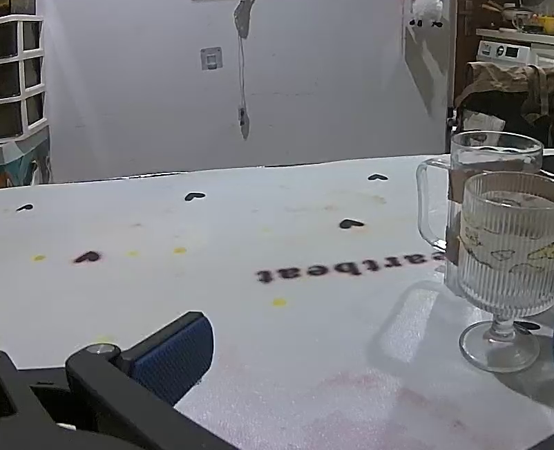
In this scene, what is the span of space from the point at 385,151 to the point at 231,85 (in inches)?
18.52

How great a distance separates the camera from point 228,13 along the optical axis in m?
1.260

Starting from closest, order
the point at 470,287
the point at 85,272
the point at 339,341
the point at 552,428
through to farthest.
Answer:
1. the point at 552,428
2. the point at 470,287
3. the point at 339,341
4. the point at 85,272

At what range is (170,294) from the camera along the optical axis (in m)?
0.451

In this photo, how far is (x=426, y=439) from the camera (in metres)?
0.271

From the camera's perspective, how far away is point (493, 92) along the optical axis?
1.356 meters

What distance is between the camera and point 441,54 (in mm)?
1333

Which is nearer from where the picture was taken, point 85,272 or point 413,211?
point 85,272

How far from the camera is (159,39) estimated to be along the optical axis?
4.169 feet

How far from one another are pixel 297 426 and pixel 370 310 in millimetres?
140

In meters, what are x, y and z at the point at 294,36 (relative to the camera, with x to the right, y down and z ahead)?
(0.034, -0.492, 1.296)

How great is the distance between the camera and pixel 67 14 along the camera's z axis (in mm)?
1218

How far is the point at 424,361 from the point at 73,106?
1243 millimetres

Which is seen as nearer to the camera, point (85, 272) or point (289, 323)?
point (289, 323)

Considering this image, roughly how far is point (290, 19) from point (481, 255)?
3.715 feet

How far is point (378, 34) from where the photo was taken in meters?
1.305

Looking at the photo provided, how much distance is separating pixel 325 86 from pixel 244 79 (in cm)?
21.9

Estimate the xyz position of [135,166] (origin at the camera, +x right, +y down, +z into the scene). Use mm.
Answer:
(-394, -153, 1380)

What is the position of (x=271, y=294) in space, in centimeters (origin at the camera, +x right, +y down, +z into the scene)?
(-0.6, 5.9, 44.2)

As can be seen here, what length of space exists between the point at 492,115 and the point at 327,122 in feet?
1.587

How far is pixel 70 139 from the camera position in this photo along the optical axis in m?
1.336

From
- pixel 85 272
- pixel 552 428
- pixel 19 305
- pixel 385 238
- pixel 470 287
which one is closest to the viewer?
pixel 552 428
